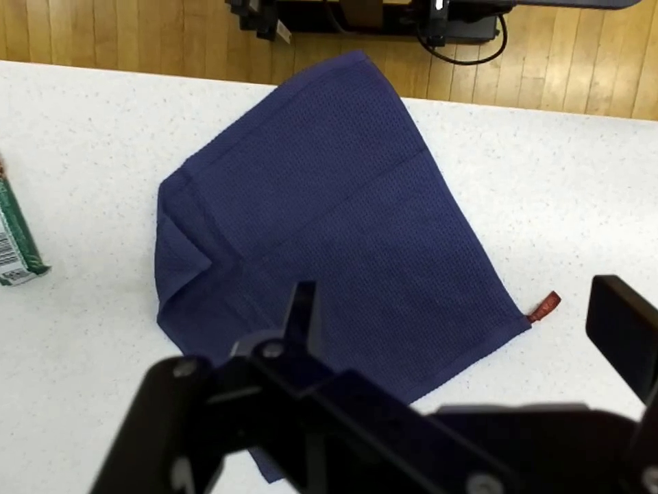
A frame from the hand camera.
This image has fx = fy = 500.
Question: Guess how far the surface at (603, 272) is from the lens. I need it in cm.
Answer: I'd say 49.0 centimeters.

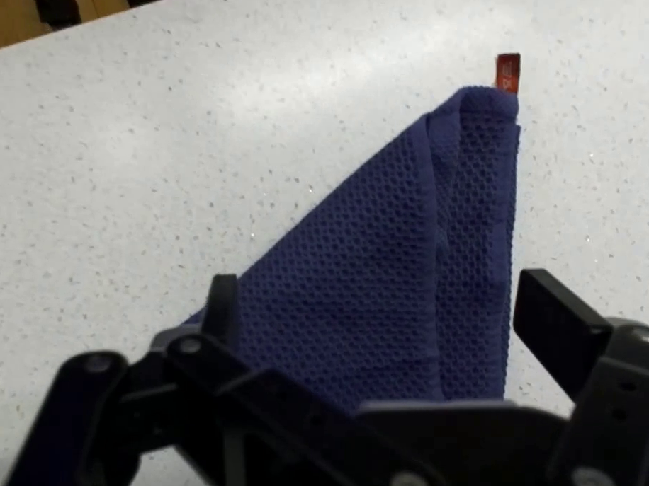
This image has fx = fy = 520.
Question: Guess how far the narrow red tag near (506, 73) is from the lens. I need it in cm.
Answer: I'd say 32.3 centimeters.

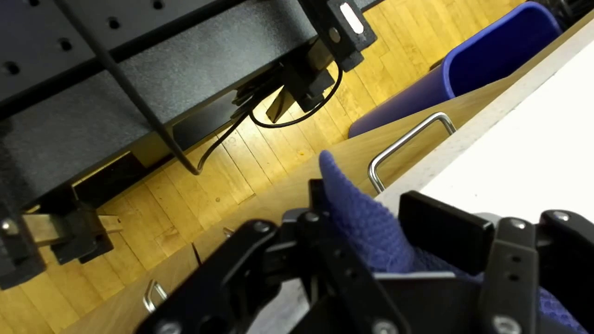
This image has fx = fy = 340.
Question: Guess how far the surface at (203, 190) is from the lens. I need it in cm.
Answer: I'd say 97.7 centimeters.

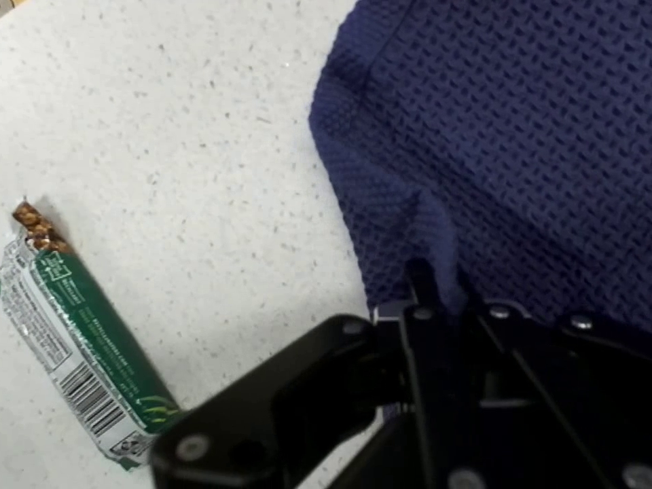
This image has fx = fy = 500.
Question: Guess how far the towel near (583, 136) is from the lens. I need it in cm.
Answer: I'd say 14.8 centimeters.

